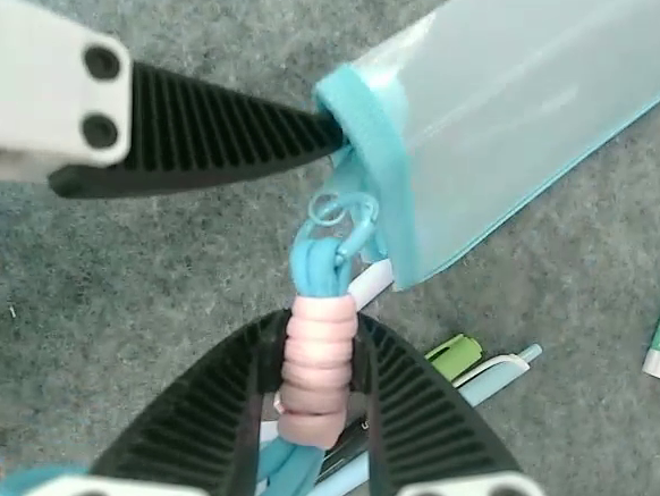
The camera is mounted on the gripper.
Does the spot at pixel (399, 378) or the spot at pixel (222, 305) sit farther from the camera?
spot at pixel (222, 305)
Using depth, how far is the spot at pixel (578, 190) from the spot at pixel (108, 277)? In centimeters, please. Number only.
22.2
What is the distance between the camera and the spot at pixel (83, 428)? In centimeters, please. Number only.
23.1
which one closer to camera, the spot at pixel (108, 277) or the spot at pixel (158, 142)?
spot at pixel (158, 142)
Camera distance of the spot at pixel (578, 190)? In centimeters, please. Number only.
24.4
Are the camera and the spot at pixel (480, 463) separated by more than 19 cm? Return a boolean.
False
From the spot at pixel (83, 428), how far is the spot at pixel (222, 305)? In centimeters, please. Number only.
8.0
